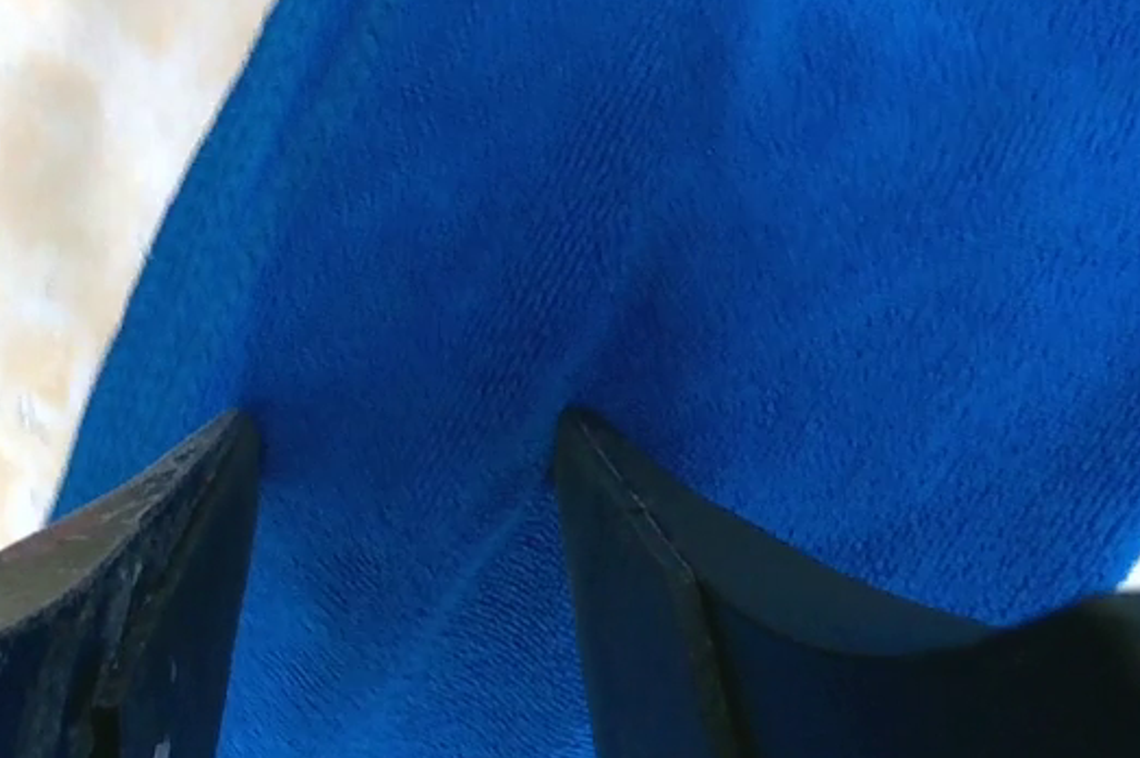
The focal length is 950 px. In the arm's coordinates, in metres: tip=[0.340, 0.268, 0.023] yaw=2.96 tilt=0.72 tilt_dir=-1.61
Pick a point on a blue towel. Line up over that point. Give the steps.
Blue towel: at (785, 129)
Spot straight below the gripper: (411, 429)
Gap right in the picture ≈ 0.053 m
Gap up in the picture ≈ 0.047 m
Picture right, in the arm's axes = (cos(yaw), sin(yaw)) = (cos(2.96), sin(2.96)) = (-0.984, 0.181)
Picture up, in the arm's axes = (-sin(yaw), cos(yaw)) = (-0.181, -0.984)
Move = gap right · picture right + gap up · picture up = 0.053 · (-0.984, 0.181) + 0.047 · (-0.181, -0.984) = (-0.061, -0.037) m
Target = tip + move = (0.340, 0.268) + (-0.061, -0.037) = (0.279, 0.231) m
Distance to move = √((-0.061)² + (-0.037)²) = 0.071 m
Lined up before the move (within 0.02 m)? 0.071 ≥ 0.02, so no
